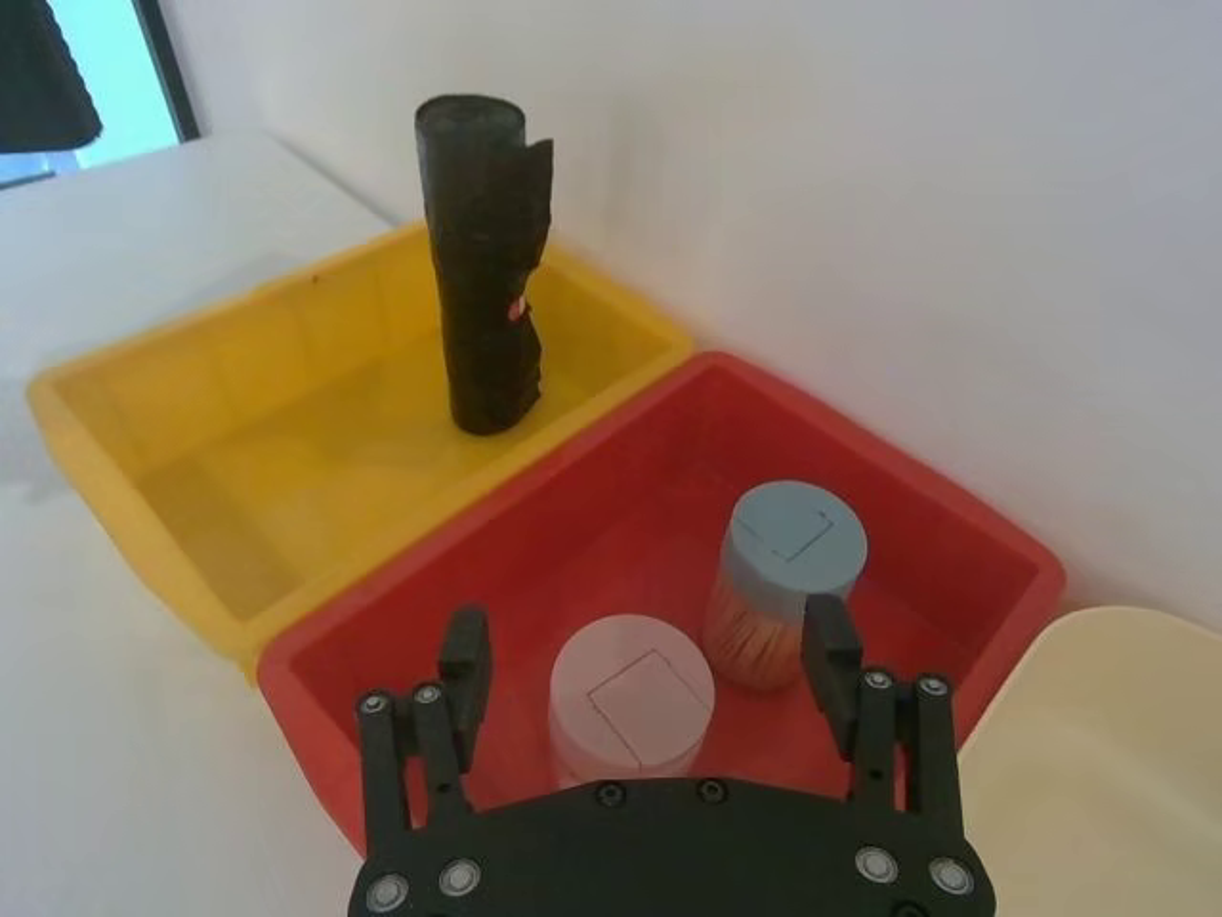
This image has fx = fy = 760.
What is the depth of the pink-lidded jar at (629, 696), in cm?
22.4
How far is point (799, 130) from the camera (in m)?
0.29
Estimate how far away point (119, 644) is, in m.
0.31
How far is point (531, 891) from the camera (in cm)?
9.8
